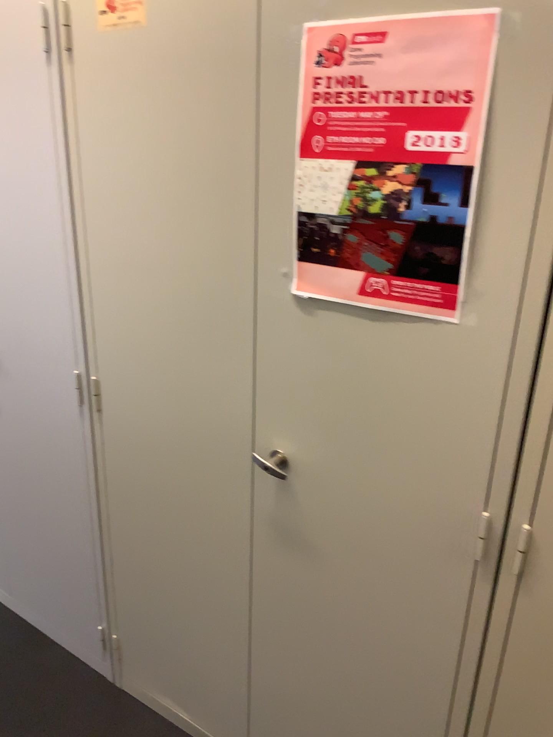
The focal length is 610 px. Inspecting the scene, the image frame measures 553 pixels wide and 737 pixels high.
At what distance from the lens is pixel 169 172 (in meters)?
1.18

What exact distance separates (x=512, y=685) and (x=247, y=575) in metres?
0.57

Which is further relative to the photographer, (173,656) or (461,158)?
(173,656)

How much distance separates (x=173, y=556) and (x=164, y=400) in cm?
42

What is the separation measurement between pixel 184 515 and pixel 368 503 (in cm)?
50

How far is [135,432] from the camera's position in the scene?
1.46m

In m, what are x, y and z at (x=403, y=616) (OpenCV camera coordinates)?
(0.24, 0.48, 1.15)

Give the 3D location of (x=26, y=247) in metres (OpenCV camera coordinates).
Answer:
(-0.61, -0.27, 1.49)

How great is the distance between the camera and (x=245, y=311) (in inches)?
45.9

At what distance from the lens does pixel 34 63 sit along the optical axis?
1.32m

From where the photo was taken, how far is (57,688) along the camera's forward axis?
181 cm

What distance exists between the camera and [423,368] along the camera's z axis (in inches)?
39.0

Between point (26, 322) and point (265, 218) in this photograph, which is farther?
point (26, 322)

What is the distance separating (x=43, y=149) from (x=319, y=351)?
0.80 metres

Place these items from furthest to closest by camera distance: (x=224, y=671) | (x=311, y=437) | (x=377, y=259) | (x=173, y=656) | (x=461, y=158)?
(x=173, y=656) → (x=224, y=671) → (x=311, y=437) → (x=377, y=259) → (x=461, y=158)

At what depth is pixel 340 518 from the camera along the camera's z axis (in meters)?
1.17

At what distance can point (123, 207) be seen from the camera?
1271mm

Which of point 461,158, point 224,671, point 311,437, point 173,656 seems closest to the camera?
point 461,158

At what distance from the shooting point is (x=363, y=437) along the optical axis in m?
1.10

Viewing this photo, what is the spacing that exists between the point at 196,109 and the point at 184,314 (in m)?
0.39

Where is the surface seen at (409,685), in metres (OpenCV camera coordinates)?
(0.26, 0.63, 1.19)

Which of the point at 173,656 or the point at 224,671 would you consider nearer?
the point at 224,671

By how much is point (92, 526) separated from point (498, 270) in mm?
1290
